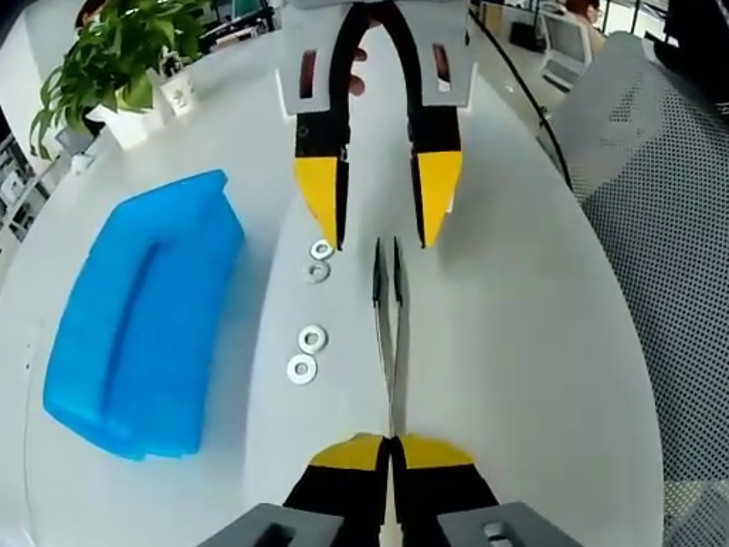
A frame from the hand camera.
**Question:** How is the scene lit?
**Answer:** Brightly, with soft shadows.

**Question:** Does the gap between the lens and the washers at 312,336 exceed 0.3 meters?
**Answer:** No

**Question:** Report the depth value at the point at 145,234.
**Answer:** 0.204 meters

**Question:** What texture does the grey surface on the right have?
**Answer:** It has a mesh-like texture covered in tiny dots or holes.

**Question:** Between the point at 551,332 and the washers at 312,336, what's the distance?
**Answer:** 0.128 meters

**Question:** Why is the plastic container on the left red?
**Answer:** It's actually blue, not red.

